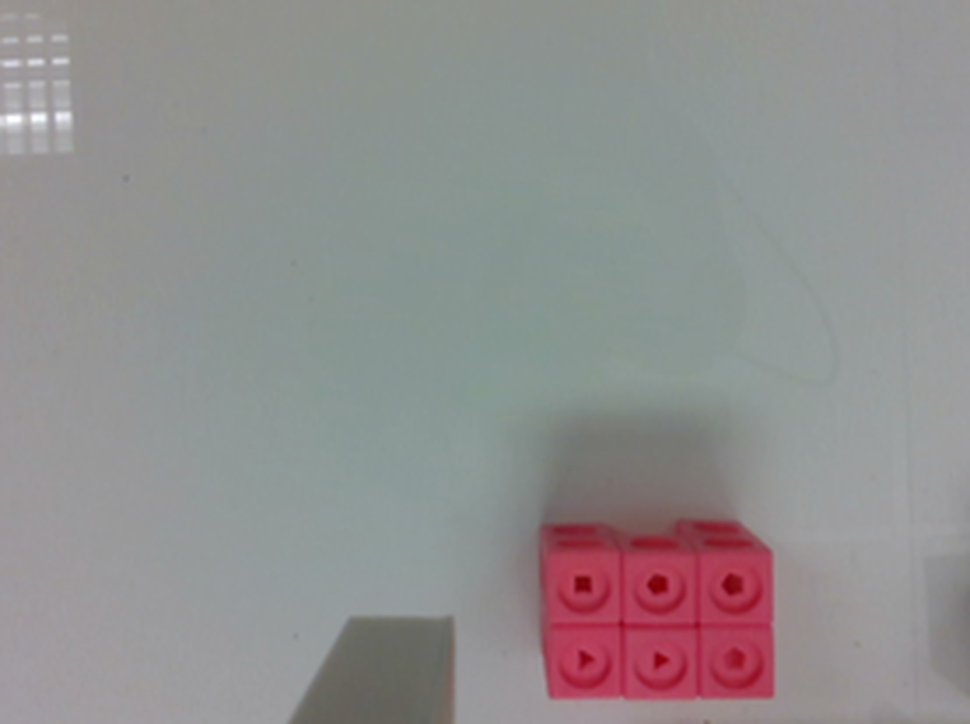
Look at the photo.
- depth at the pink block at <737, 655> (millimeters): 285
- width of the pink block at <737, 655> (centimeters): 1.8
